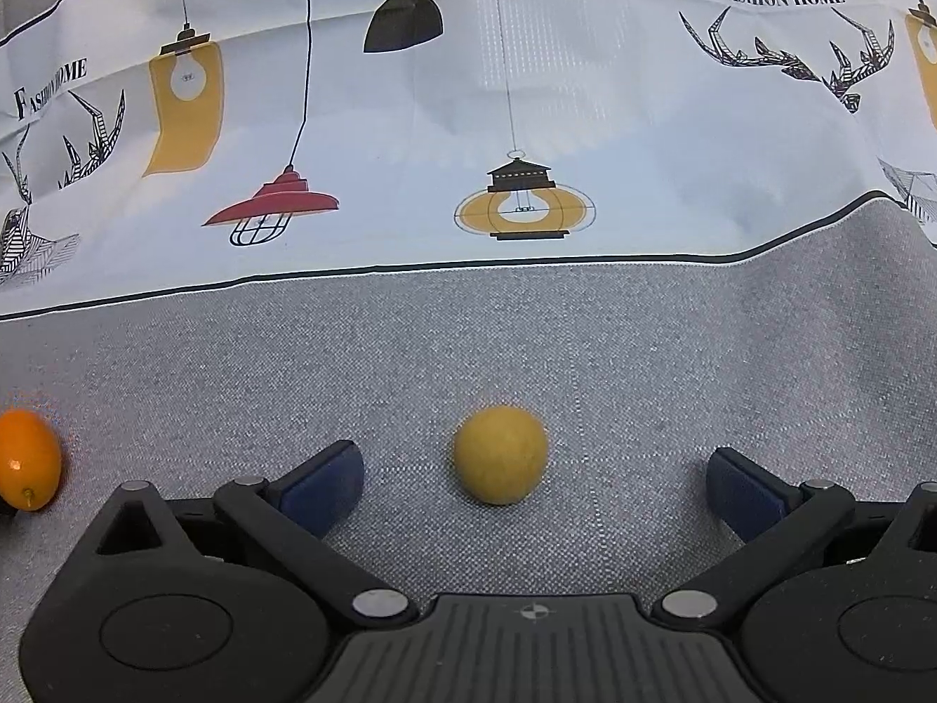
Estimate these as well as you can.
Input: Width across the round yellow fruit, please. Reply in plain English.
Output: To fit around the round yellow fruit, the fingers should spread 2.6cm.
